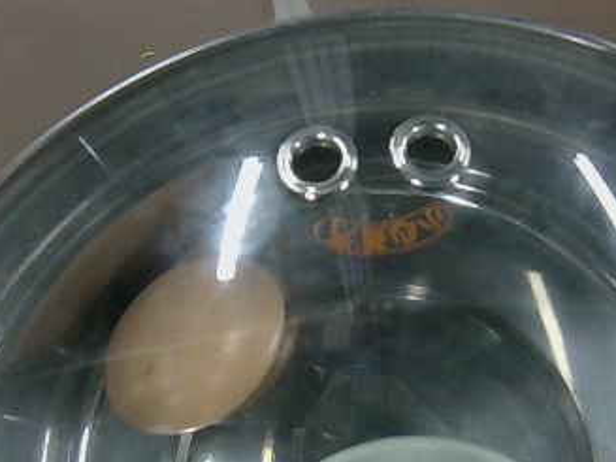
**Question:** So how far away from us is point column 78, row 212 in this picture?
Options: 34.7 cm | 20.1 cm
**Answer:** 20.1 cm

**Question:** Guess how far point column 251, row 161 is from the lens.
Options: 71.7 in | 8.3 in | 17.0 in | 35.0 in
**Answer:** 8.3 in

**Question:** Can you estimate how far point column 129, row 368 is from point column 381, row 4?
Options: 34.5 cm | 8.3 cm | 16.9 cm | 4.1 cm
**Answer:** 16.9 cm

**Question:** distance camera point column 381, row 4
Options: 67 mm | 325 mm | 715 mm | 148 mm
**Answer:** 325 mm

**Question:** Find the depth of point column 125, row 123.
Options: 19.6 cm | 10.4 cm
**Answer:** 19.6 cm

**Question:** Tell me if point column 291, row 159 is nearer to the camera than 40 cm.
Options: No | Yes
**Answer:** Yes

